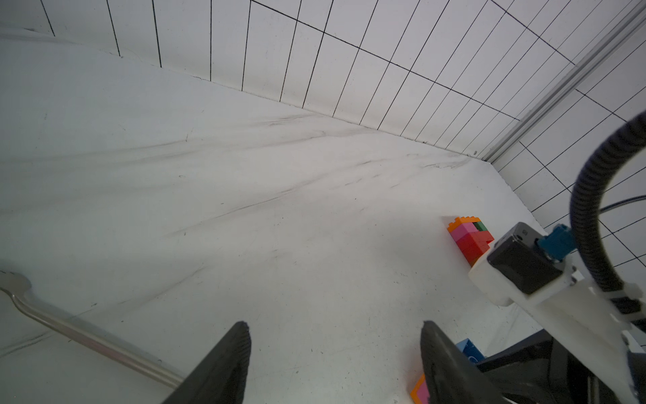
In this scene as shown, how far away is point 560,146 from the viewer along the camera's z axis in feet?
2.055

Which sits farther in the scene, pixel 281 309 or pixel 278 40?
pixel 278 40

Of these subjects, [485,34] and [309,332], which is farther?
[485,34]

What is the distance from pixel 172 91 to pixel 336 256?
0.347m

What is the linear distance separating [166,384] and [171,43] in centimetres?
46.6

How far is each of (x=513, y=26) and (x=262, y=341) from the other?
27.72 inches

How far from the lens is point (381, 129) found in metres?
0.599

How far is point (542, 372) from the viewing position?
0.155 m

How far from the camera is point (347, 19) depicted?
0.416 m

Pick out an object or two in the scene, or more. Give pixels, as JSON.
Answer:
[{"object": "black corrugated cable", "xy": [585, 202]}]

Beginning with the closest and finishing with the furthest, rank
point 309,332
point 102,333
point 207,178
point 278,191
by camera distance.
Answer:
1. point 102,333
2. point 309,332
3. point 207,178
4. point 278,191

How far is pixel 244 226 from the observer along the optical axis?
265 mm

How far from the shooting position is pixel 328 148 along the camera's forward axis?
1.419ft

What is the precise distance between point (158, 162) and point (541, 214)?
889 millimetres

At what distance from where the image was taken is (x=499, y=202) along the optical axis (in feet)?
1.964

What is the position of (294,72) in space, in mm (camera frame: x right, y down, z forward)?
(-81, -246, 458)

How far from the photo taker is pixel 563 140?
0.623 meters

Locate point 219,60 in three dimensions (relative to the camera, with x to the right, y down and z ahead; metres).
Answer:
(-0.212, -0.247, 0.418)
